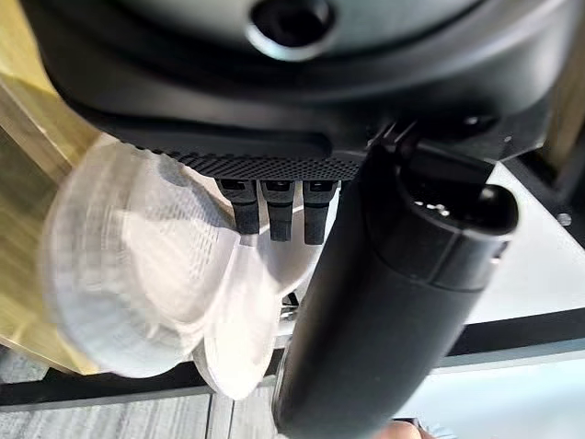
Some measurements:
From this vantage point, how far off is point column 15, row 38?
about 111 millimetres

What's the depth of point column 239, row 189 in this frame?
about 137 millimetres

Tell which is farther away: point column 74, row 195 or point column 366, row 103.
point column 74, row 195

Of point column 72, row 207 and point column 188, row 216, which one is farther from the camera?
point column 188, row 216

